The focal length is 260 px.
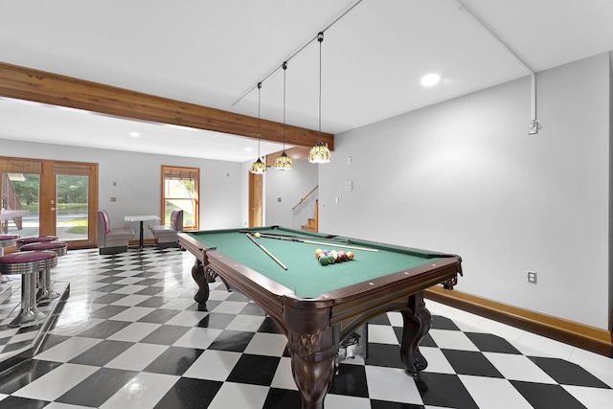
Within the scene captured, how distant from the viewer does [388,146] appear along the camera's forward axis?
3.96 meters

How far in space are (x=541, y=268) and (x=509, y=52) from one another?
201 centimetres

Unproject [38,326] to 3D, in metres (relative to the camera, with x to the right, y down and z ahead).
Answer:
(-2.47, 1.12, 2.43)

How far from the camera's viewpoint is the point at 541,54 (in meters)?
2.27

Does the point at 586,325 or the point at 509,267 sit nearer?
the point at 586,325

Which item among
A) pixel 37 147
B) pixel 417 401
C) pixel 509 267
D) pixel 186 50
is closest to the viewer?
pixel 417 401

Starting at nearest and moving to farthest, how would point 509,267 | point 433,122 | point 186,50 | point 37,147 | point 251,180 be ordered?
point 186,50 < point 509,267 < point 433,122 < point 37,147 < point 251,180

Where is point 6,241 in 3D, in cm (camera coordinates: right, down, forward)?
(-397, 49, 348)

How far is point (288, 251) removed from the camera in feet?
7.54

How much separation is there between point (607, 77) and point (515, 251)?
167 centimetres

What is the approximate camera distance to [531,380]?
1795mm

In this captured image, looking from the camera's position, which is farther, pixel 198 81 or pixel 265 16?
pixel 198 81

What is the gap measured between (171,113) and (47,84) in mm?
1132

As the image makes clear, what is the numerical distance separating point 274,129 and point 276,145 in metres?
1.53

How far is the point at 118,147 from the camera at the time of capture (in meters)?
6.30

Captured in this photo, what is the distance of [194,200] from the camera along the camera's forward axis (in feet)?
26.2

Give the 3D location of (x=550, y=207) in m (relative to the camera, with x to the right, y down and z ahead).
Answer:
(2.30, 0.03, 2.48)

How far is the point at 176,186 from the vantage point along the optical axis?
7758 mm

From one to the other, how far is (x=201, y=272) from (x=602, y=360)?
3621mm

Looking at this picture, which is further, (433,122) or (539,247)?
(433,122)

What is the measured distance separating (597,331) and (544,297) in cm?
39

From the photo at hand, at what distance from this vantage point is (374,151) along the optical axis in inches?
165

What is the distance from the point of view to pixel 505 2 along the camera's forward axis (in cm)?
169
